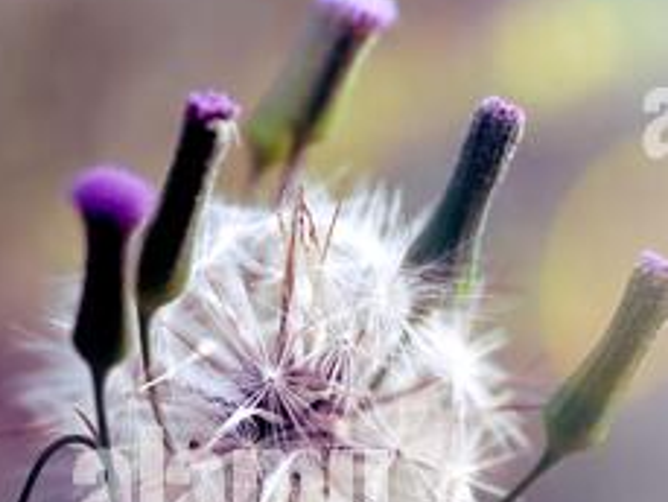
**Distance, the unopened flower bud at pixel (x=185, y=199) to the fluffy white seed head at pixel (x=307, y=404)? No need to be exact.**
about 2 centimetres

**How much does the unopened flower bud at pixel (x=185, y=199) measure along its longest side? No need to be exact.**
about 1 centimetre

